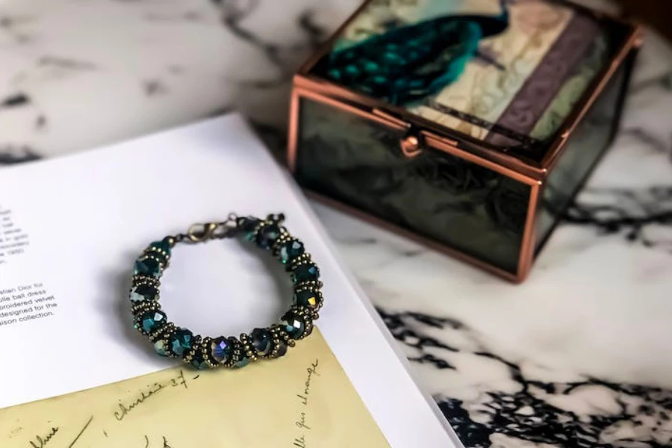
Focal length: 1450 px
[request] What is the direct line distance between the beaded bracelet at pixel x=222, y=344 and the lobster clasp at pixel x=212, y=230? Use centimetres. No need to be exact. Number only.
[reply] 6
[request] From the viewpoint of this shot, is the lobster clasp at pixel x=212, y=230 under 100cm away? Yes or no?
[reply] yes
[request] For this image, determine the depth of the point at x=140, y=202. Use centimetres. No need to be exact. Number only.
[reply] 57
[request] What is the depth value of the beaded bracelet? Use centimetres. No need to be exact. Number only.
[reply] 51
